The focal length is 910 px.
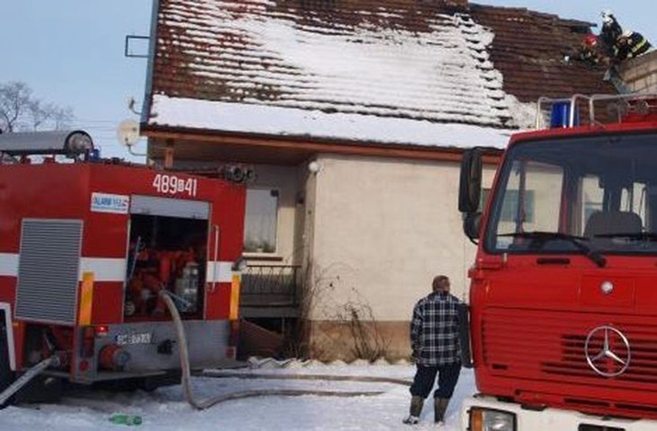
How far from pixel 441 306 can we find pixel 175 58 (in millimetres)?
8432

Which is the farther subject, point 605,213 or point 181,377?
point 181,377

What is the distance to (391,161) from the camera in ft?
49.7

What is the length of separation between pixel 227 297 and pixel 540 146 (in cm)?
540

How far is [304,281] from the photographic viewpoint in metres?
15.1

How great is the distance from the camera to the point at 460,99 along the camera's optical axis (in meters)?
16.9

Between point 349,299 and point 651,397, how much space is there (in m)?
10.0

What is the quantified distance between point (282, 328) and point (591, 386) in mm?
10735

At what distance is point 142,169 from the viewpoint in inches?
373

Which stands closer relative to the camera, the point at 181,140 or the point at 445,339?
the point at 445,339

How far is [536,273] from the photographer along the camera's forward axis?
5512 millimetres

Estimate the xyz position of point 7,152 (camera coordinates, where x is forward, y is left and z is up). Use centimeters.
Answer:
(1036, 365, 72)

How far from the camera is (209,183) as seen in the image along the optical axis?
1034cm

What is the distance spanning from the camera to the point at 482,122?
1639 cm

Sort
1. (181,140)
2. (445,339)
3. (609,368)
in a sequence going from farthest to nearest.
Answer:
(181,140), (445,339), (609,368)

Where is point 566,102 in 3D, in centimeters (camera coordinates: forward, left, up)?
(624, -163, 77)

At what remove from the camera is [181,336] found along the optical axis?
955 cm

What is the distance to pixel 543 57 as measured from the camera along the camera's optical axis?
18.8 meters

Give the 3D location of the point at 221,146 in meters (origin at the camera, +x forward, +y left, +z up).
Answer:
(14.83, 1.75, 1.12)

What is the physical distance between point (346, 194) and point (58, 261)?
6567 mm

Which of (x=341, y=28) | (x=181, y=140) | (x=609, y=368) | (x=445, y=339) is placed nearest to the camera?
(x=609, y=368)

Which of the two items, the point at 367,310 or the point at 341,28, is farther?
the point at 341,28

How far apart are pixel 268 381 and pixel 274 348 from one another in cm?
237
